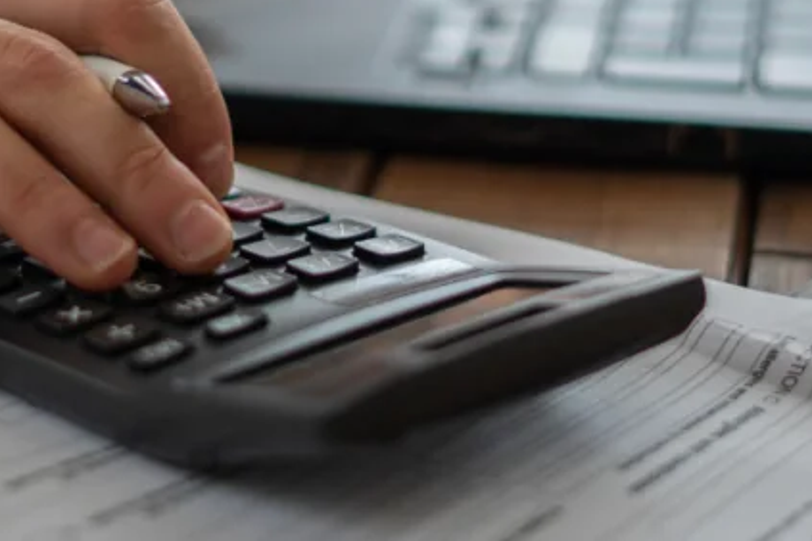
> Depth estimate for the black calculator, please.
[A] 7.6 centimeters [B] 31.5 centimeters [C] 64.1 centimeters [D] 15.4 centimeters
C
> Which of the calculator keypad at x=169, y=296 and the laptop key at x=676, y=70 is the camera farther from?
[A] the calculator keypad [B] the laptop key
B
> How much farther from the camera is pixel x=333, y=117 than pixel x=77, y=183?
[A] 7.0 centimeters [B] 3.6 centimeters [C] 13.6 centimeters
C
> what's the real distance the calculator keypad at x=169, y=296 to the laptop key at x=676, y=70
[A] 22.9 centimeters [B] 45.1 centimeters [C] 11.6 centimeters [D] 88.8 centimeters
A
> Let me know the depth of pixel x=584, y=137.
[A] 149.4 centimeters [B] 82.0 centimeters [C] 45.0 centimeters
B
> Is pixel x=740, y=73 more than 200 centimeters from where the picture was taken?
[A] Yes [B] No
B
> How far off is the black calculator at x=290, y=336 from pixel x=333, y=117?
[A] 35.4 centimeters [B] 20.0 centimeters [C] 11.3 centimeters
B
> Pixel x=584, y=137 from pixel x=740, y=73, distance?
[A] 1.3 centimeters [B] 11.2 centimeters [C] 5.4 centimeters [D] 2.6 centimeters
C
